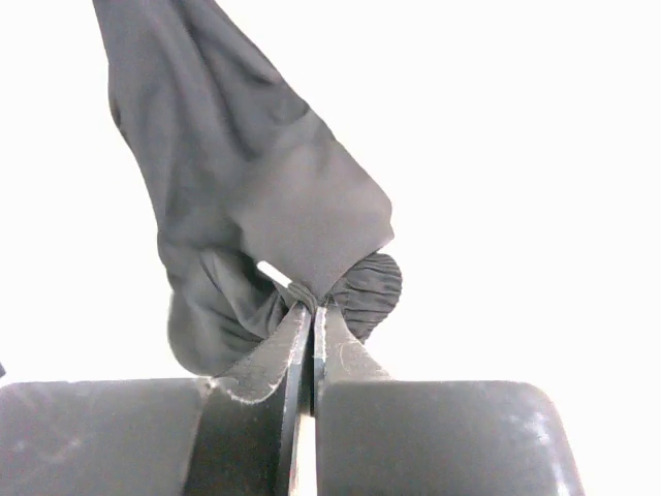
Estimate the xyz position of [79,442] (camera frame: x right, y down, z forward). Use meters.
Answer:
(-0.019, 0.015, 0.031)

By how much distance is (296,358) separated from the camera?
8.9cm

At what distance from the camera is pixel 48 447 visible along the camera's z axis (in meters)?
0.031

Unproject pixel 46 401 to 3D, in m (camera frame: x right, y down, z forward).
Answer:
(-0.024, 0.013, 0.034)

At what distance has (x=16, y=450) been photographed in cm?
3.2

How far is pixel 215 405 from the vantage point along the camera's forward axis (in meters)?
0.037

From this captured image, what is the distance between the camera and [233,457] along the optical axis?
0.146 feet

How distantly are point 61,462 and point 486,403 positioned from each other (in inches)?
1.31

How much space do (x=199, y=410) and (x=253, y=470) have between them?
0.024m

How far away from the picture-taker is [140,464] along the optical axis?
3.0cm

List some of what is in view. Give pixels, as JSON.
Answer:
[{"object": "trousers", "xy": [248, 176]}]

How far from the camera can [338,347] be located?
9.4cm

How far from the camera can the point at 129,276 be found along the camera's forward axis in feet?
1.565
